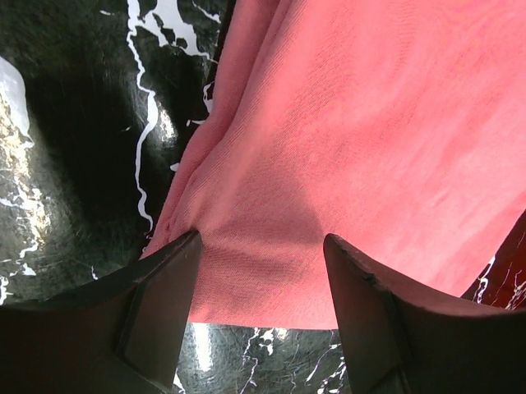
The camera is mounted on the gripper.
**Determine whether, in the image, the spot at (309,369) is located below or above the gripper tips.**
below

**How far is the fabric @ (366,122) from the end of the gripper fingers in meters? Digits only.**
0.074

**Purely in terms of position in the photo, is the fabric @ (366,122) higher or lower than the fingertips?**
higher

